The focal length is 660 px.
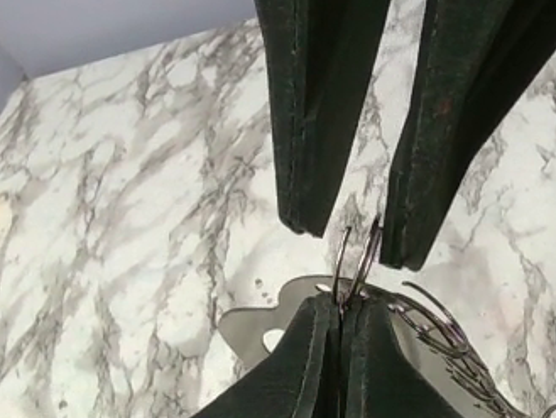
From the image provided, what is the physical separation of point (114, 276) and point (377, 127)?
0.826 ft

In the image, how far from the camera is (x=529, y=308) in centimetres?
38.1

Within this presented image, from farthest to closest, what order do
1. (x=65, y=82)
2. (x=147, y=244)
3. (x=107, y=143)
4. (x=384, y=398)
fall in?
1. (x=65, y=82)
2. (x=107, y=143)
3. (x=147, y=244)
4. (x=384, y=398)

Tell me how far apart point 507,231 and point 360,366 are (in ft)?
1.167

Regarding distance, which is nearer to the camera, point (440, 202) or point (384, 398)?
point (384, 398)

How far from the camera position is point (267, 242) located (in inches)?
20.43

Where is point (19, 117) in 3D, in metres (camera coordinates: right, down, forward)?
(-0.306, -0.109, 0.849)

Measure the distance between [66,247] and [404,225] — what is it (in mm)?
546

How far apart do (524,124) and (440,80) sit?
403mm

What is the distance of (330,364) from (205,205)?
1.585ft

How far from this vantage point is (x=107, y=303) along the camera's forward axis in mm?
555

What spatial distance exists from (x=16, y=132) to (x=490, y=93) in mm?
777

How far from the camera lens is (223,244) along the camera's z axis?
539 millimetres

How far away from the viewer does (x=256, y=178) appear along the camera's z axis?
57.6cm

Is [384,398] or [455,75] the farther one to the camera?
[455,75]

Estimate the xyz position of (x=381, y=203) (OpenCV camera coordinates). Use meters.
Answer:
(0.077, -0.004, 0.490)

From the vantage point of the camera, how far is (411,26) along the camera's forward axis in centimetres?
62.3

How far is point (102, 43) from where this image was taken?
2.880ft

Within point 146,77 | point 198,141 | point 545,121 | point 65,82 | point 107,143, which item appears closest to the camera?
point 545,121

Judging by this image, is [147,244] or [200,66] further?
[200,66]

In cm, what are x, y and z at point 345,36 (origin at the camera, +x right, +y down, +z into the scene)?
(1.4, -3.6, 13.9)

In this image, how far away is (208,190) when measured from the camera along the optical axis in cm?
59.3

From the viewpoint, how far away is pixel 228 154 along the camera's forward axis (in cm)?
61.5
